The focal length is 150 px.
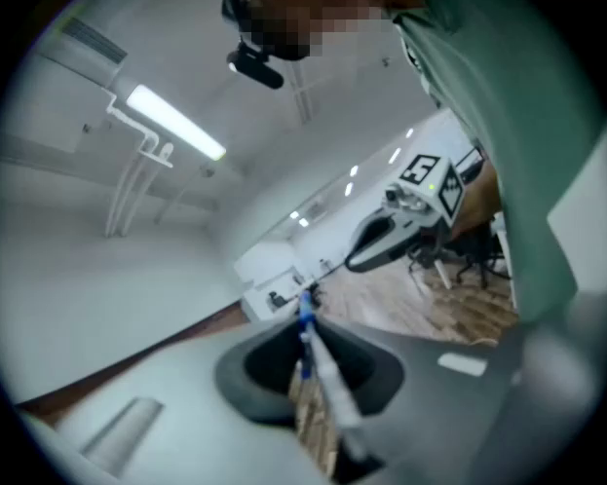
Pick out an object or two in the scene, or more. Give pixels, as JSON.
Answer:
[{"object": "scissors", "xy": [328, 377]}]

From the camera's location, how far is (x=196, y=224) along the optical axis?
2500 mm

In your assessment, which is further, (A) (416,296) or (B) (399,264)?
(B) (399,264)

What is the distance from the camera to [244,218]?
2576 mm

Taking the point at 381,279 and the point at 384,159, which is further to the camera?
the point at 384,159

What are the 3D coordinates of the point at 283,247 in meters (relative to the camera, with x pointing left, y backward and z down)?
(0.909, -6.492, 0.239)

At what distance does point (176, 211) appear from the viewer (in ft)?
6.262

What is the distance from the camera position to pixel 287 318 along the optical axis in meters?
0.099

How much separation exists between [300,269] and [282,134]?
202.96 inches

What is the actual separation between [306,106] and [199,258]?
3131 millimetres

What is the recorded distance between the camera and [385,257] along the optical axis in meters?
0.173

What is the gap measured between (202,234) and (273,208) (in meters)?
1.497

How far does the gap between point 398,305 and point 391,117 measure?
10.984 ft

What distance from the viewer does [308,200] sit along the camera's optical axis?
242.2 centimetres

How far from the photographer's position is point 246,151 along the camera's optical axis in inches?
86.23

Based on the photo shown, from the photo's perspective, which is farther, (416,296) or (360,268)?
(416,296)

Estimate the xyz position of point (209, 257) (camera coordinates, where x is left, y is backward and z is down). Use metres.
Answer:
(1.675, -2.385, 0.270)

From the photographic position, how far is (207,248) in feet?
8.008
